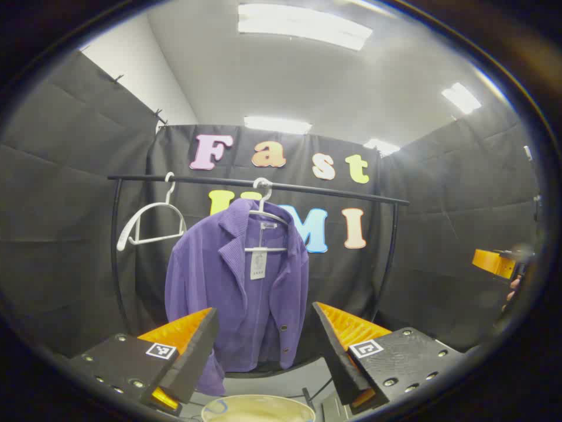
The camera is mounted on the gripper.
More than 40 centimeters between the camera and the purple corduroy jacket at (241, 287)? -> No.
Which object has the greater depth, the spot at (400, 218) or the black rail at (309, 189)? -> The spot at (400, 218).
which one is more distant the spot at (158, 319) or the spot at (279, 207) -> The spot at (158, 319).
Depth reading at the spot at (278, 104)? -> 243.6 centimeters.
